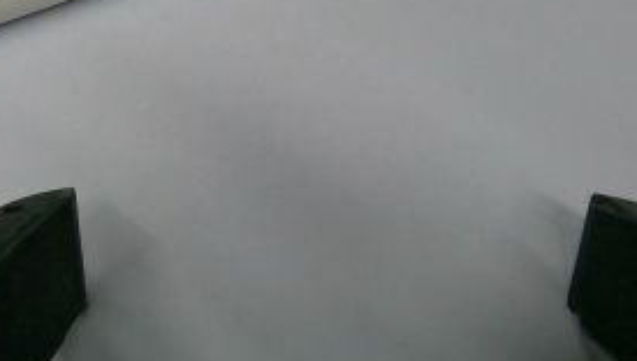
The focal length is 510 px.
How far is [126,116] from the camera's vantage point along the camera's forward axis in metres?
0.11

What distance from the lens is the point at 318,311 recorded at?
9.5cm

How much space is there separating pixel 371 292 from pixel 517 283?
0.03 metres

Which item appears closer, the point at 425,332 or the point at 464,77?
the point at 425,332

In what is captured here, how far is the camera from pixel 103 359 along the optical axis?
0.09m

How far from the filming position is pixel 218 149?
4.24 inches

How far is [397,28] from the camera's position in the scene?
12.6 cm

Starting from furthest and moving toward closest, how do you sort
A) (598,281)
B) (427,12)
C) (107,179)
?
(427,12) > (107,179) > (598,281)

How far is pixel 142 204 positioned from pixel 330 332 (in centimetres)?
4.5

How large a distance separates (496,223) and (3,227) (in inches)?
3.50

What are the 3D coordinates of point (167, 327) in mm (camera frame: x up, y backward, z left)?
(-27, -92, 28)

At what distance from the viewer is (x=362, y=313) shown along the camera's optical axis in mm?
96

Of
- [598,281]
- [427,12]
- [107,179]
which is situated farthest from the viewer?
[427,12]

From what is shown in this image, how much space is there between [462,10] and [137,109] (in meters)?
0.08

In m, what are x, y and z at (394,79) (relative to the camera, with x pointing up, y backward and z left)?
(0.024, -0.119, -0.018)

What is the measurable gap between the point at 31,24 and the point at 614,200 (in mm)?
129

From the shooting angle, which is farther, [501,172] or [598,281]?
[501,172]

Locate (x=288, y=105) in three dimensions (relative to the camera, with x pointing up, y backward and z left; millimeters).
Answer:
(17, -114, 7)

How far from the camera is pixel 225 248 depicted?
0.10 metres

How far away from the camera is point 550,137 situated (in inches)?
4.55

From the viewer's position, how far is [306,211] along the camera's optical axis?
10.4 cm

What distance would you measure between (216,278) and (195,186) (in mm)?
20
